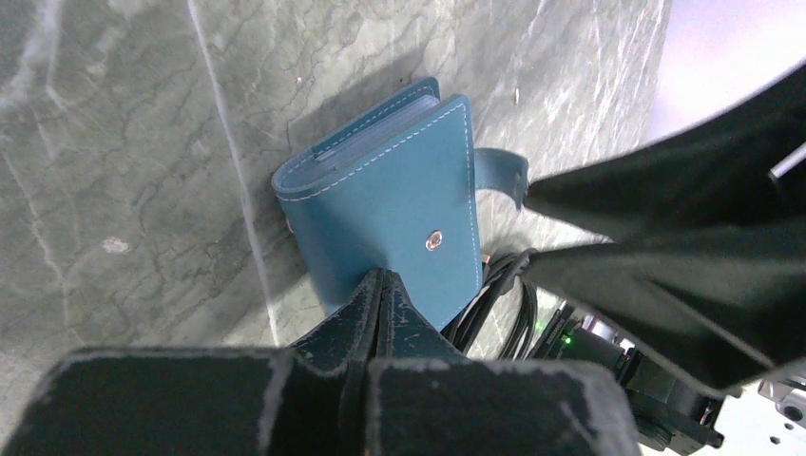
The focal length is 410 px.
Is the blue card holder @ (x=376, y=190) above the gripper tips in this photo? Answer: yes
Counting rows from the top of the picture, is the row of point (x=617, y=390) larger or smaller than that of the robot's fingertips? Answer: larger
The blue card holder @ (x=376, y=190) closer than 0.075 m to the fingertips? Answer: yes
